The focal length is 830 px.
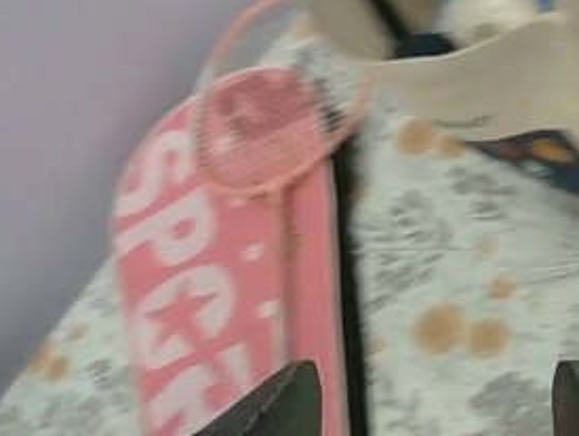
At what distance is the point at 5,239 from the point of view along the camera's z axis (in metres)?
0.849

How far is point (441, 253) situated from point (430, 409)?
122 millimetres

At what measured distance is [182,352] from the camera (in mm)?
683

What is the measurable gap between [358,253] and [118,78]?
335mm

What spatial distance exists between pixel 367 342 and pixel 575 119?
0.270 m

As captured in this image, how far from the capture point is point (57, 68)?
2.688 ft

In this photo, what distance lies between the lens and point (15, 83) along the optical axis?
803mm

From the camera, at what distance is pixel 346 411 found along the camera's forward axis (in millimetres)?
575

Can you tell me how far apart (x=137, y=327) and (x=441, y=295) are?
0.910 ft

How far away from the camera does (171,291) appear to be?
2.408 ft

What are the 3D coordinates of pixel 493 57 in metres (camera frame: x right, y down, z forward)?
(0.088, -0.069, 0.351)

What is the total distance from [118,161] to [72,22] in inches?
5.69

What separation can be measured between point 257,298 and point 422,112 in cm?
28.3

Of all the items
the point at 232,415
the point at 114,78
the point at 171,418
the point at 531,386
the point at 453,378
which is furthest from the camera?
the point at 114,78

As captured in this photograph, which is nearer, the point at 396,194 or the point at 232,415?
the point at 232,415

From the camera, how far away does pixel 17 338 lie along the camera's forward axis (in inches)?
35.21

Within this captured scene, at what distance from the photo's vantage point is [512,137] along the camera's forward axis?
0.445 m

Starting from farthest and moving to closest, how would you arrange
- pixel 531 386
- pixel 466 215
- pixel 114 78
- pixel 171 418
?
pixel 114 78 > pixel 171 418 > pixel 466 215 > pixel 531 386

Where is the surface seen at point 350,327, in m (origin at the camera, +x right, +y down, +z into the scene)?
(0.046, 0.082, 0.618)

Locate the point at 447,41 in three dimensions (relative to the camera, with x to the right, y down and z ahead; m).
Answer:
(0.069, -0.077, 0.358)

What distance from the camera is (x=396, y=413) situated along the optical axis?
566 millimetres

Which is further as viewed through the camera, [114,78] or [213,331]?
[114,78]
